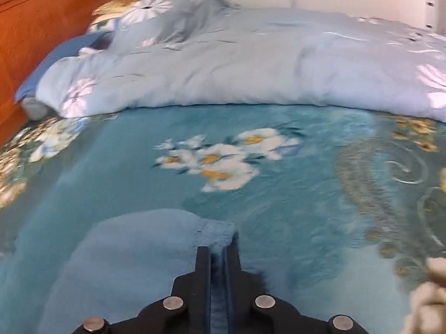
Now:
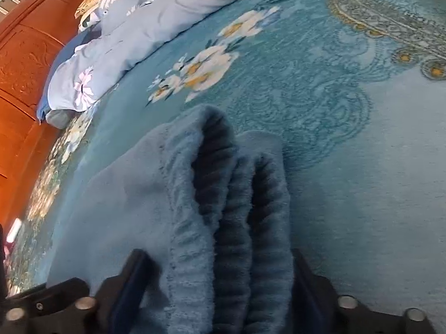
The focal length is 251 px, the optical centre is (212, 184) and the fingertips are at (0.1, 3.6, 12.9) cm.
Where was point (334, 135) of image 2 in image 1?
[319, 274]
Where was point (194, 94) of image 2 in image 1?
[211, 188]
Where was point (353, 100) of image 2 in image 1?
[335, 255]
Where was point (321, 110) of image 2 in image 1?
[315, 254]
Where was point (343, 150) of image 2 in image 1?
[322, 285]
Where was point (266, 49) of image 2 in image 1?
[283, 182]
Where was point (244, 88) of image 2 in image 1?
[260, 209]
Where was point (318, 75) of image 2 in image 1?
[318, 227]
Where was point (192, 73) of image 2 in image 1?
[210, 162]
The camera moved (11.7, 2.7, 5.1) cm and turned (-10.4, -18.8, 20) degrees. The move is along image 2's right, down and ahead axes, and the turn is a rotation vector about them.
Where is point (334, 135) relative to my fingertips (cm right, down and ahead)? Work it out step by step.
Same point in image 1: (319, 274)
Lens distortion: too large to triangulate
Depth by eye: about 12.7 cm
Right of the camera: about 6.8 cm
Down from the camera: about -2.7 cm
From the fingertips = (right, down, depth) - fingertips = (6.8, -2.7, 12.7) - (0.1, 3.6, 12.9) = (6.7, -6.3, -0.2) cm
Between the fingers? no
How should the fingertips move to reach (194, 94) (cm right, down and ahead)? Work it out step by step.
Same point in image 1: (211, 188)
Lens distortion: small
Corrected for the turn = (211, 188) rotated by (10.4, 18.8, -20) degrees = (289, 127)
Shift in x = 289 - 194 = 95 px
Pixels from centre = 289 - 212 = 77 px
Depth = (focal length * move right - pixels from centre * move ahead) / shift = (251 * 11.7 - 77 * 5.1) / 95 = (2936.7 - 392.7) / 95 = 2544 / 95 = 26.8 cm
Right of the camera: about -2.1 cm
Down from the camera: about -10.1 cm
From the fingertips = (right, down, depth) - fingertips = (-2.1, -10.1, 26.8) - (0.1, 3.6, 12.9) = (-2.2, -13.7, 13.9) cm
Between the fingers? no
